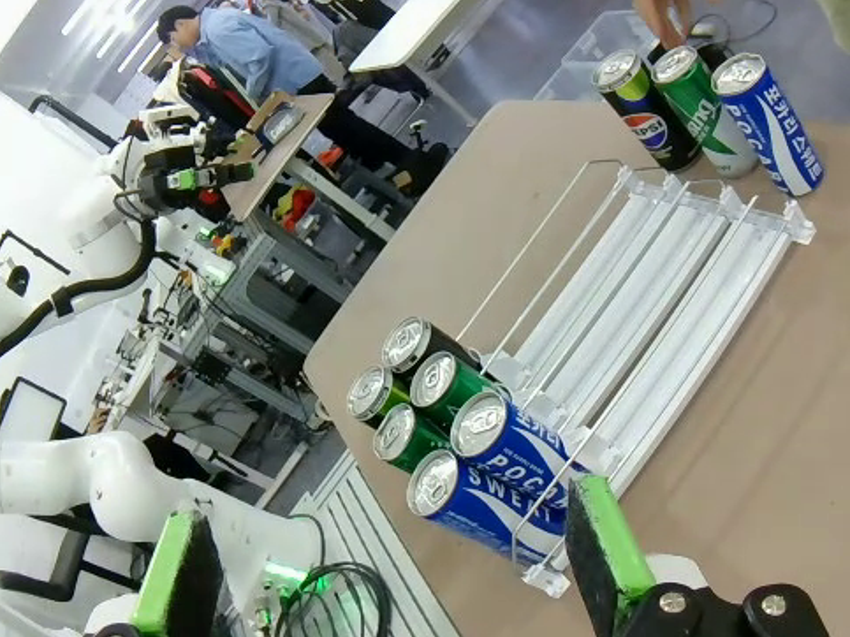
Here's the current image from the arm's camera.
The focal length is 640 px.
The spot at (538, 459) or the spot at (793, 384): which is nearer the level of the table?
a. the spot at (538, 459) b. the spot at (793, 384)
b
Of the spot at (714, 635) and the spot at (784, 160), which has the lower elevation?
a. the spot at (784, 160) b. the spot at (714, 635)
a
